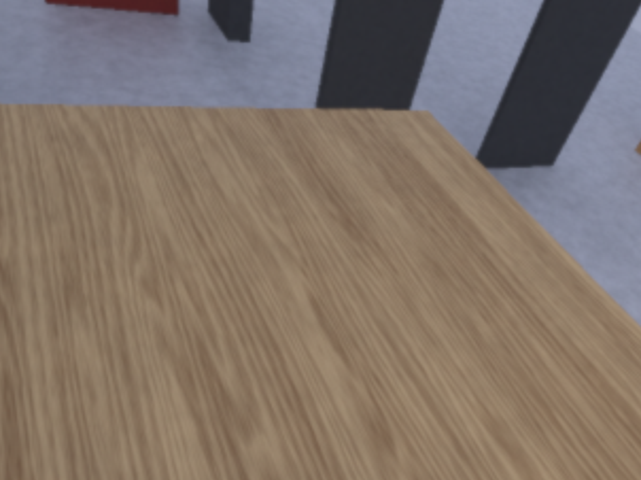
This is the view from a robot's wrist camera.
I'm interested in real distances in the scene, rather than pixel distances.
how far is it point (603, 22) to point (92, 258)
Best guess: 204.5 centimetres.
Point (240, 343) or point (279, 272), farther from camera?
Point (279, 272) is farther.
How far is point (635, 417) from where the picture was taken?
That's 50.4 centimetres.
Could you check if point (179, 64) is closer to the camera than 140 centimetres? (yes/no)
No
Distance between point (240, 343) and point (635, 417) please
About 39.6 centimetres.
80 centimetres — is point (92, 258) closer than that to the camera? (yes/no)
Yes
